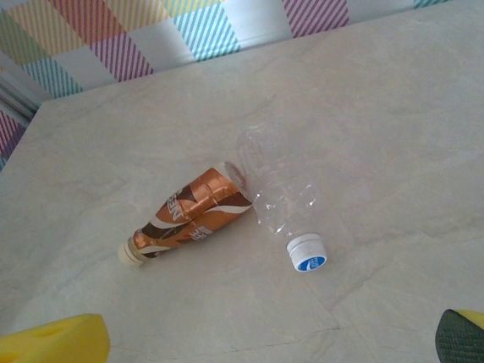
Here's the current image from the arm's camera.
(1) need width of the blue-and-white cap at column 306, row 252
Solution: 3.0 centimetres or so.
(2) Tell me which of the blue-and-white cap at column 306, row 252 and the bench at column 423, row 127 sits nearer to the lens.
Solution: I'd say the blue-and-white cap.
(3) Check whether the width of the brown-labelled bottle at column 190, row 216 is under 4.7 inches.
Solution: Yep
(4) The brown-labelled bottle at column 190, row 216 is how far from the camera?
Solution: Close to 33.8 centimetres.
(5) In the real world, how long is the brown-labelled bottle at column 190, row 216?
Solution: I'd put the brown-labelled bottle at column 190, row 216 at 16.3 centimetres.
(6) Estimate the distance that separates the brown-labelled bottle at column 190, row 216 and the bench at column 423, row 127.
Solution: I get 26.4 centimetres.
